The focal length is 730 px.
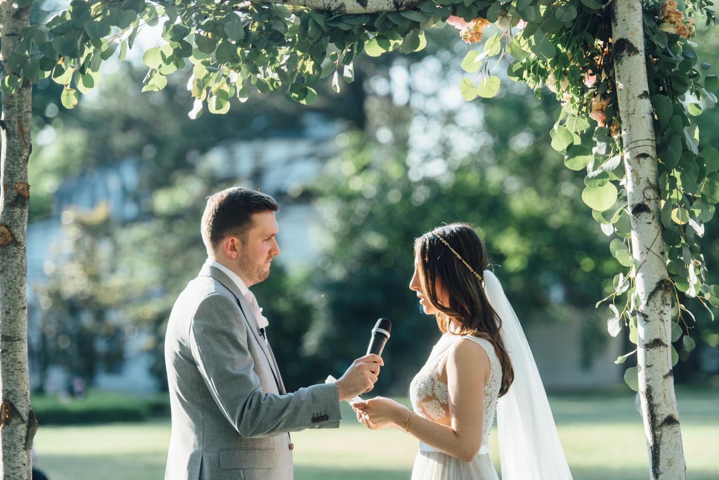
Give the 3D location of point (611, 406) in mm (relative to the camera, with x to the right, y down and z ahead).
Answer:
(6064, 3991, 17578)

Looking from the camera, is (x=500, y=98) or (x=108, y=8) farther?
(x=500, y=98)

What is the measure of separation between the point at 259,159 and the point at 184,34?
25.1 meters

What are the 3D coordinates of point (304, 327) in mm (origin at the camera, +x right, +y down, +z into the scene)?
(-1598, 2558, 21375)

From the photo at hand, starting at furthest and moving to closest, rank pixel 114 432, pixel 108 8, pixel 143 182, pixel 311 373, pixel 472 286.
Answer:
pixel 143 182 → pixel 311 373 → pixel 114 432 → pixel 472 286 → pixel 108 8

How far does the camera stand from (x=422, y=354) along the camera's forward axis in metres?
21.2

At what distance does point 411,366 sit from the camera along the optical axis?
21.1 m

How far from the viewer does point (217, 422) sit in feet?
8.82

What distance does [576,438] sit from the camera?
1177cm

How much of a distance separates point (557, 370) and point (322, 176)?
10.7m

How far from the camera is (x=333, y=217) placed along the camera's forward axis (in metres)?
22.4

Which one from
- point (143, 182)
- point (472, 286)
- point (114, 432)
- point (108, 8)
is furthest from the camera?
point (143, 182)

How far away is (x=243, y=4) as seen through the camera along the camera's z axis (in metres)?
2.79

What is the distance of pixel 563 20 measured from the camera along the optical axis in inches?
99.9

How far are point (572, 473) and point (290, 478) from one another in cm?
675

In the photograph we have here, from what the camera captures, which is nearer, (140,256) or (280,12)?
(280,12)

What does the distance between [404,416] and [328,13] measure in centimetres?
160

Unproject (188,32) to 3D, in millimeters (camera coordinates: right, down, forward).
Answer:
(-618, -747, 2639)

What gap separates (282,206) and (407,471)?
18828 millimetres

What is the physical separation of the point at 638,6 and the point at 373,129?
2312 centimetres

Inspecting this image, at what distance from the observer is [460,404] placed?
2832 mm

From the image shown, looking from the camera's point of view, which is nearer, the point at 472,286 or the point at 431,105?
the point at 472,286

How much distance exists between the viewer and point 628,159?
2.62 m
